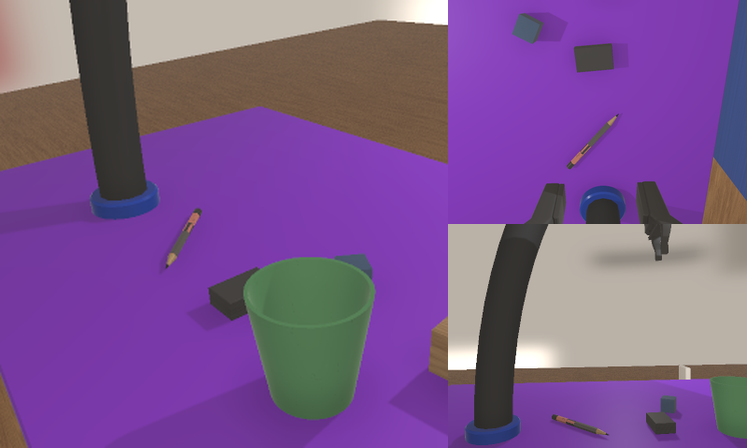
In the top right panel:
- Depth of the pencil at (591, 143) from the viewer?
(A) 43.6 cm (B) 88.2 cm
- A
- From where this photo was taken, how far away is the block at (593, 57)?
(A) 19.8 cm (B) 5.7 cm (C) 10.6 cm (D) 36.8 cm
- D
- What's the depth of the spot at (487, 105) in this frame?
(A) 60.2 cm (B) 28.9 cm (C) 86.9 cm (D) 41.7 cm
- D
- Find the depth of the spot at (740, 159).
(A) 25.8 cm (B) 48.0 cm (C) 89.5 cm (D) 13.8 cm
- C
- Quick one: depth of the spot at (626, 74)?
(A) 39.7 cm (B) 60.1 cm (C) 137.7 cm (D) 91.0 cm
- A
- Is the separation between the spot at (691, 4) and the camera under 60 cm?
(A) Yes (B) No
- A
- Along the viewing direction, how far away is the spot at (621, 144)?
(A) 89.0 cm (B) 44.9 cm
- B
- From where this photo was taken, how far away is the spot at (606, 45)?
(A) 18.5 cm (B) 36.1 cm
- B
